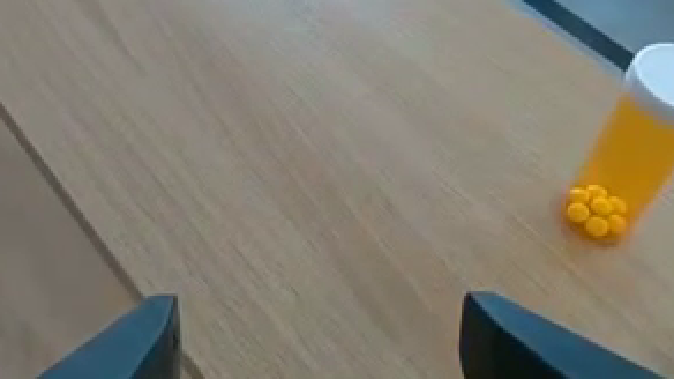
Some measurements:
How far apart are point (370, 102) and point (506, 95) in real space, point to point? (in inches) Leave out the unit. 2.0
Tell me the distance between point (548, 366) and point (492, 287). (in inches) Leave out the unit. 5.8
From the camera, how far is point (548, 366)? (in inches) Leave out the unit. 3.3
Relative to the camera, is point (435, 303) farther off than point (582, 114)? No.
Point (582, 114) to point (435, 303), how far? (in inches) Leave out the unit. 4.0
Camera distance of point (506, 95)? (in inches) Leave out the unit. 11.0
distance camera point (492, 287)
(in inches) Leave out the unit. 9.0
